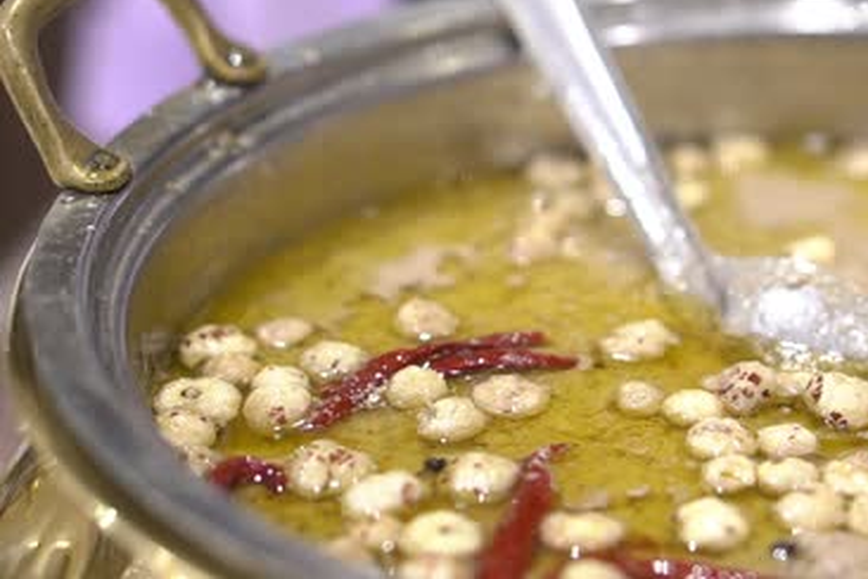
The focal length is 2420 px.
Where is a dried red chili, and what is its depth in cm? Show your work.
Position in the image: (432, 357)
Opposite edges: (302, 425), (544, 340)
Span in the image = √((544 - 302)² + (425 - 340)²) = 256 px
Physical span ≈ 5.2 cm
Distance from the camera = focal length × physical span / span in the image = 2420 × 5.2 / 256 = 49.2 cm
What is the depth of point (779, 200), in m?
0.577
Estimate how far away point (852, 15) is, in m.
0.591
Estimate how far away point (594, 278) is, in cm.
53.6
